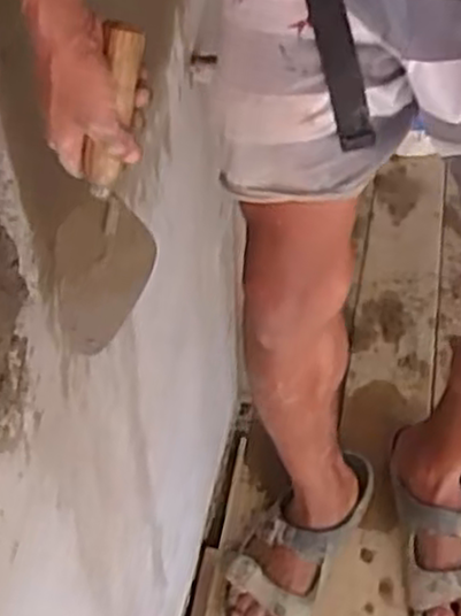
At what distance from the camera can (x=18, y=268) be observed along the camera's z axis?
1079mm

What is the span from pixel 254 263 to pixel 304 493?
0.36 metres

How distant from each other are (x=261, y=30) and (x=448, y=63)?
0.13 meters

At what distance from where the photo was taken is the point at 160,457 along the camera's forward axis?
6.879ft

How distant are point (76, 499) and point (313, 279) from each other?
95.1 centimetres

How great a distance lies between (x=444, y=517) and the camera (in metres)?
0.94

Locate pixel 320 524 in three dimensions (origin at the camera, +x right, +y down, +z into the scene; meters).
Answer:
(0.100, 0.242, 0.940)

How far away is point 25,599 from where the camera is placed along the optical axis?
1259 millimetres

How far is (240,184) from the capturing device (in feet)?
1.98

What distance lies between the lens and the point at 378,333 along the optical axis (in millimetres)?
1196

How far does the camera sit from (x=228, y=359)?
286.2cm

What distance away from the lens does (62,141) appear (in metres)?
0.62

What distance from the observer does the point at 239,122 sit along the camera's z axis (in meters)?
0.59

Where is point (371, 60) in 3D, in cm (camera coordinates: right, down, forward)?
(9.7, -17.0, 56.9)

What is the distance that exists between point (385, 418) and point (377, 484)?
0.340 feet

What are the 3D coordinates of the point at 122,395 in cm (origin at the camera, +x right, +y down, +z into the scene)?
(-21.9, 17.6, 167.5)
